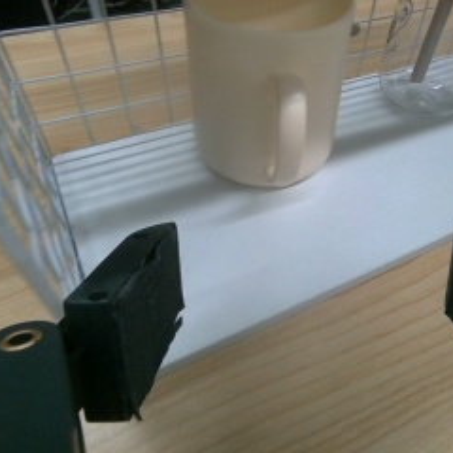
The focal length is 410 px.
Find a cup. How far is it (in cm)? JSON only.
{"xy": [267, 44], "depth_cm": 16.9}
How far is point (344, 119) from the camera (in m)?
0.283
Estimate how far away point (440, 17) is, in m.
0.236
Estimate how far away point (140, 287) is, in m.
0.077
